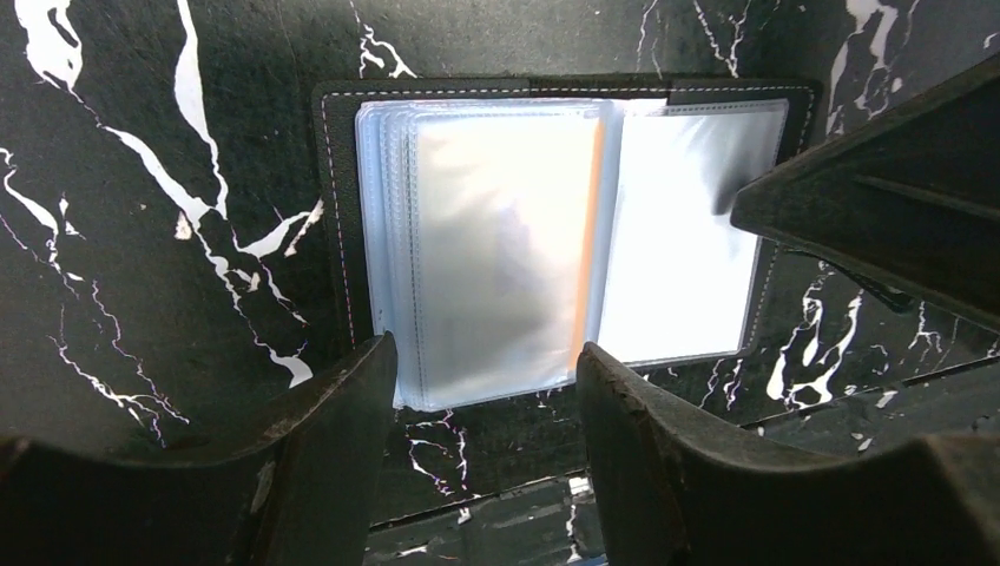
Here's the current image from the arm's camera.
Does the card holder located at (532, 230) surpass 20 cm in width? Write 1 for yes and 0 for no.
0
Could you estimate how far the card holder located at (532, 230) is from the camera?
15.5 cm
